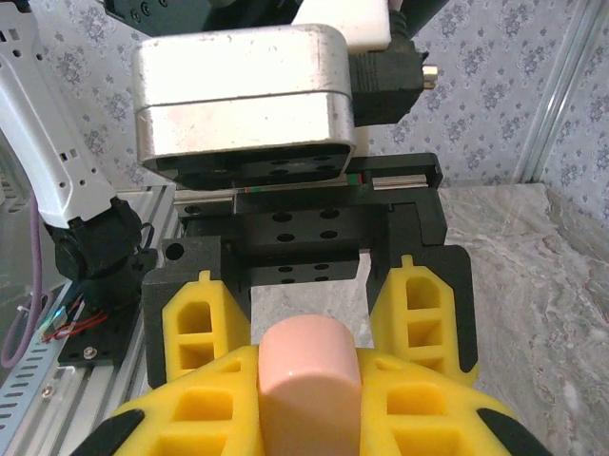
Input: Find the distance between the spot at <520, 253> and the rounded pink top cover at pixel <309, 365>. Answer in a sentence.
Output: The distance of the spot at <520, 253> from the rounded pink top cover at pixel <309, 365> is about 23.8 inches.
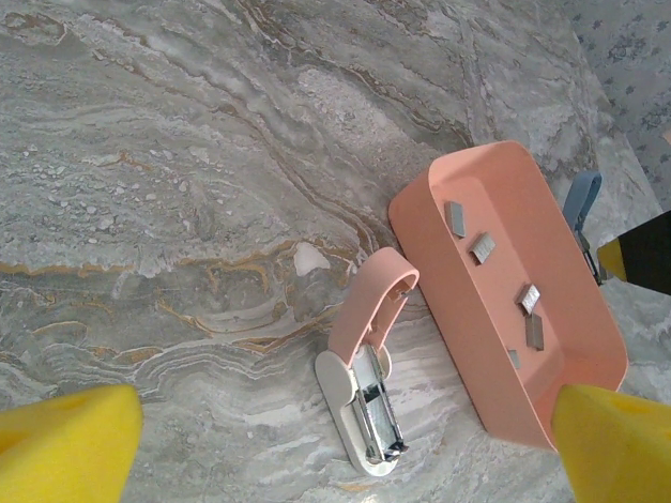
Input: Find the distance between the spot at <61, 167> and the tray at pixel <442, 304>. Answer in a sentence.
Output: The distance of the spot at <61, 167> from the tray at pixel <442, 304> is about 7.9 inches.
